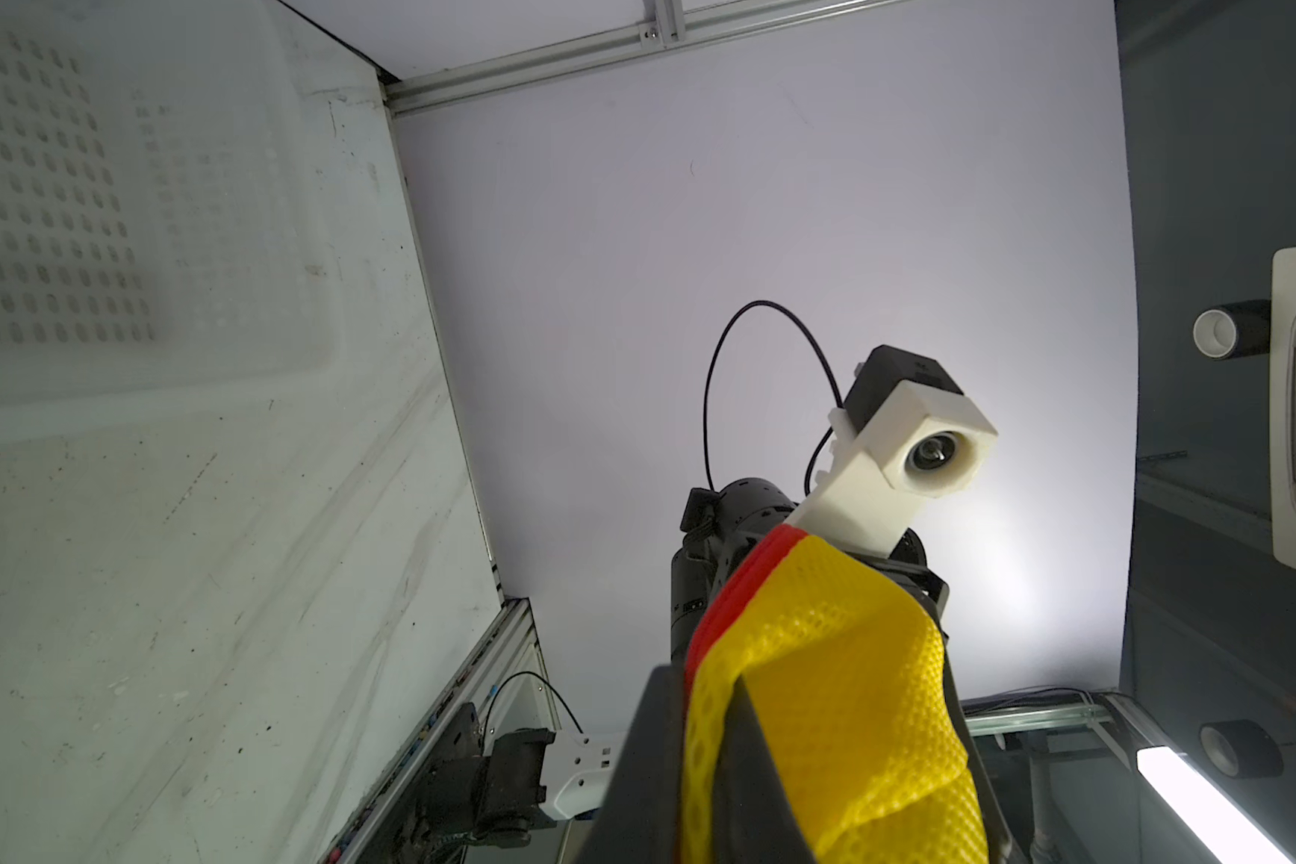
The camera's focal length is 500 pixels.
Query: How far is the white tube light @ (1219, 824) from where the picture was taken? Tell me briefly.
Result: The camera is 23.6 inches from the white tube light @ (1219, 824).
